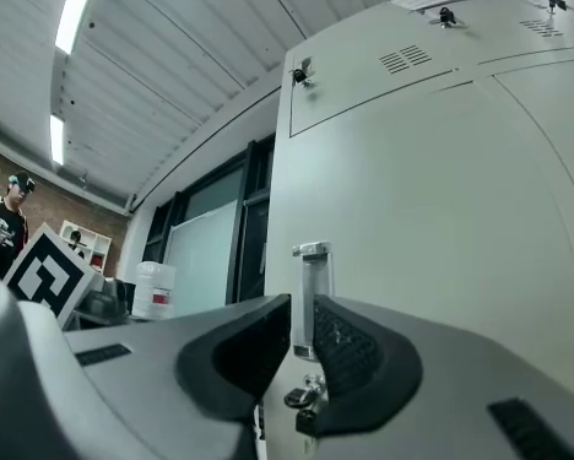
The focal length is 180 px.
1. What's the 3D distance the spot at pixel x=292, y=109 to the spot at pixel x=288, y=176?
5.8 inches
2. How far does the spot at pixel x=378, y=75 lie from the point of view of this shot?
7.5 inches
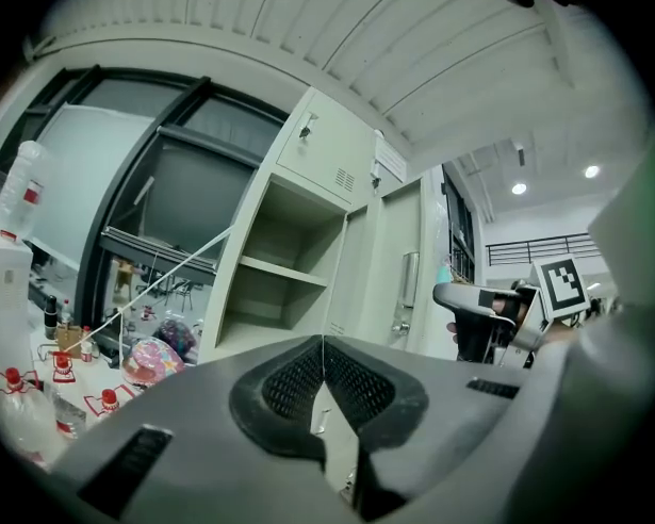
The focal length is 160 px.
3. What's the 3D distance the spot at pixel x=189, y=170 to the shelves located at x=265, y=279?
37.5 inches
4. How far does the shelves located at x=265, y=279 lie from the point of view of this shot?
28.8 inches
